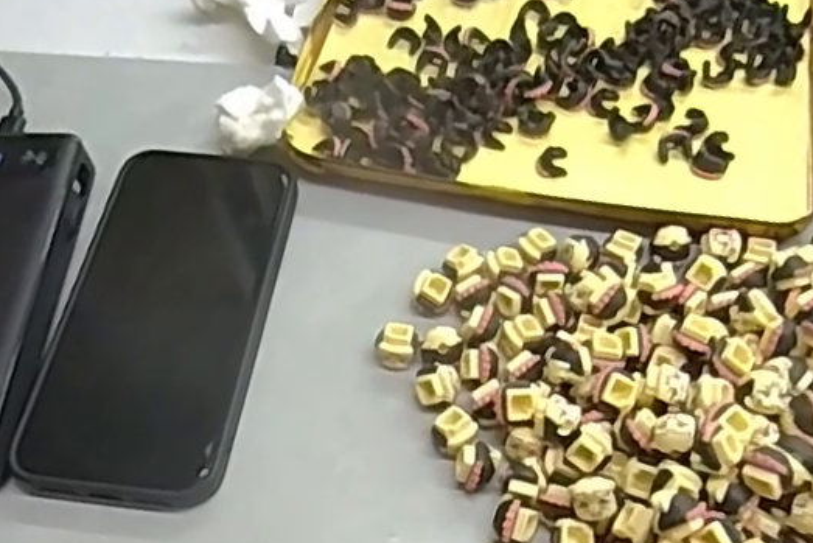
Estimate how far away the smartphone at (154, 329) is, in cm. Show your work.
Opposite edges: (202, 153), (108, 505)
Real span across the view ≈ 14.6 cm
Apparent span = √((202 − 108)² + (505 − 153)²) = 364 px
Focal length ≈ 910 px
Distance = focal length × real span / apparent span = 910 × 14.6 / 364 = 36.5 cm
